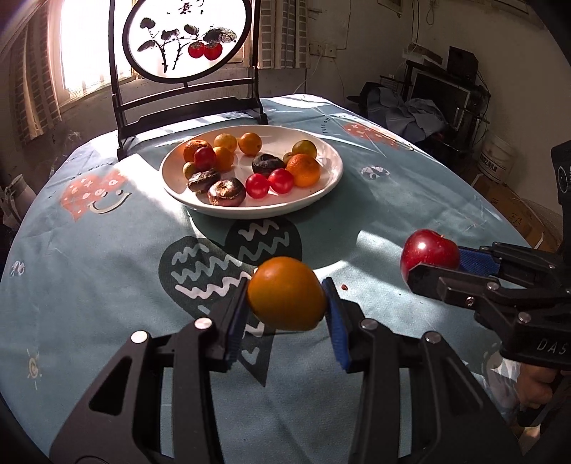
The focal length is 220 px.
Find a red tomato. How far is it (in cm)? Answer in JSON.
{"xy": [256, 184], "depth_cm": 24.6}
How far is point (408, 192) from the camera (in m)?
0.278
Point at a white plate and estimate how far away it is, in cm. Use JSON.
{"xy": [278, 140], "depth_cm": 38.1}
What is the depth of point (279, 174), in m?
0.255
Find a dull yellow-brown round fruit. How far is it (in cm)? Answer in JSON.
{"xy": [286, 295], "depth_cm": 9.3}
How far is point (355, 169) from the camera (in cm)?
32.3
